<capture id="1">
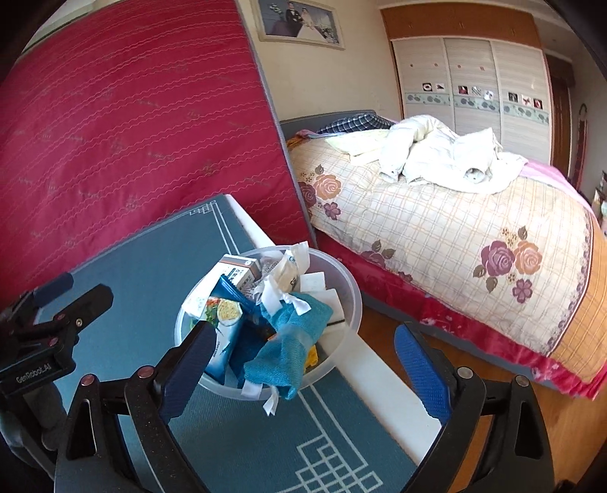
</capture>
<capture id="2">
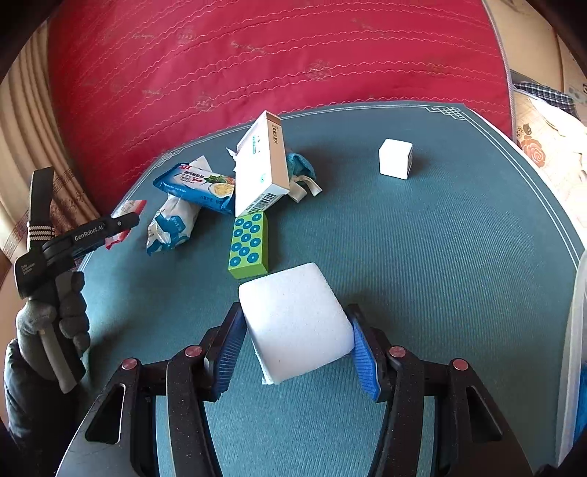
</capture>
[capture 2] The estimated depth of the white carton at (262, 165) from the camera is 185 millimetres.
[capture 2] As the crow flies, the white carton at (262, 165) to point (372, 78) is 475 millimetres.
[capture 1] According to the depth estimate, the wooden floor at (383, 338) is 963 millimetres from the camera.
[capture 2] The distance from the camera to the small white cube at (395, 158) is 196 millimetres.
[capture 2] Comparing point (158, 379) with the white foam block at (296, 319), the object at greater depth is the white foam block at (296, 319).
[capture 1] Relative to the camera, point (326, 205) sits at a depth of 1020 millimetres.
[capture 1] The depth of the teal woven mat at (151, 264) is 440 millimetres.
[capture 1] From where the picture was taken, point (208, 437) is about 171 millimetres away.
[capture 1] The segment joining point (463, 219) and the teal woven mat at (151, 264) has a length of 964 millimetres.
